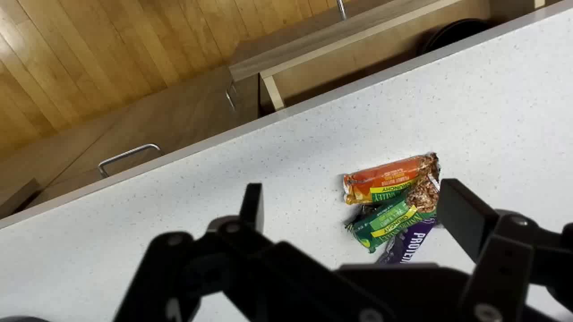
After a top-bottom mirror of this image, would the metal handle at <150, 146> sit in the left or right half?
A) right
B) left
B) left
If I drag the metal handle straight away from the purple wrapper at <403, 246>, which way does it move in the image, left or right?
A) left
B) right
A) left
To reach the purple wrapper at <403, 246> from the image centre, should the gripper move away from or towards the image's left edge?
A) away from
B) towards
A) away from
